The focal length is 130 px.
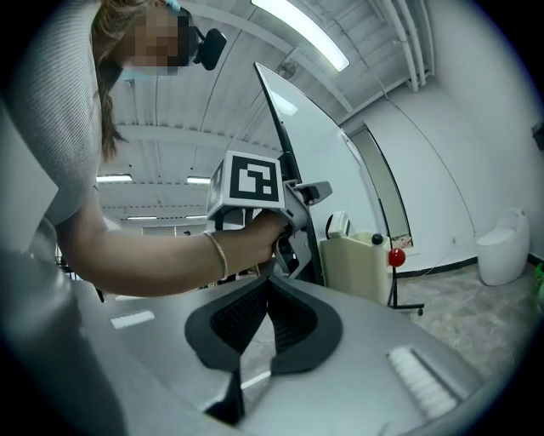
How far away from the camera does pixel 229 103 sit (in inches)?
52.20

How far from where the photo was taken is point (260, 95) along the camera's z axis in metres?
1.31

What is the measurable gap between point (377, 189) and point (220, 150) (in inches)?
107.46

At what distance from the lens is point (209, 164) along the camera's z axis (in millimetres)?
2452

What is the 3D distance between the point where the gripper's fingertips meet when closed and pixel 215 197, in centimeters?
9.3

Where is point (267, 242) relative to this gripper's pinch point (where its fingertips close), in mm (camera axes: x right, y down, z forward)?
(2, -19, 46)

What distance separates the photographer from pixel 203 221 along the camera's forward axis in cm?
510.6

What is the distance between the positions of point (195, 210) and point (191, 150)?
3.13 m

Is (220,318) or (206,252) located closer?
(220,318)

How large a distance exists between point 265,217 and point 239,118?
2.08 m

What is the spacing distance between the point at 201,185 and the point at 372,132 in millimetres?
3828

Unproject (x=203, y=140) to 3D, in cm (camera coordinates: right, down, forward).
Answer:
(-104.2, -113.9, 168.5)

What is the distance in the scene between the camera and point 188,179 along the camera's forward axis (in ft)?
7.40

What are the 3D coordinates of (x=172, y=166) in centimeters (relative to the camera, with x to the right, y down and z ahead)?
(-200.4, -96.3, 213.3)

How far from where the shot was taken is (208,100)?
47.48 inches

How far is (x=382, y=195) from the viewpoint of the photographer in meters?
1.56

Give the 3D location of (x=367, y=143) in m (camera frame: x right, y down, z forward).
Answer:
(1.554, -1.141, 1.636)

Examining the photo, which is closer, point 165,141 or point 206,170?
point 165,141

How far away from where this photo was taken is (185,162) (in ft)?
7.08

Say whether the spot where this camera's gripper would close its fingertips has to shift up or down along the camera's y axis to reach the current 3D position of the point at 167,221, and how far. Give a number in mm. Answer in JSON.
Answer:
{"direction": "down", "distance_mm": 252}

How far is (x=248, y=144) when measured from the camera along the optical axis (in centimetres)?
212.0

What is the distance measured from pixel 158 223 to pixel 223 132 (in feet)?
15.39

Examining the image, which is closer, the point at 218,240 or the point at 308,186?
the point at 218,240

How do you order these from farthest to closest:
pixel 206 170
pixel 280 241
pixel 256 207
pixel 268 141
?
1. pixel 206 170
2. pixel 268 141
3. pixel 280 241
4. pixel 256 207

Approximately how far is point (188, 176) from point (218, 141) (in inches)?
39.55

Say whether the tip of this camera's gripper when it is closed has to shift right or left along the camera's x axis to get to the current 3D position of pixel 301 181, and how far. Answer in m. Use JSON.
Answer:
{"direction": "right", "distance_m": 0.059}

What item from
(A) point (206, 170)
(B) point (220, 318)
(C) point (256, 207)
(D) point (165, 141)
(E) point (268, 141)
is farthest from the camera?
(A) point (206, 170)
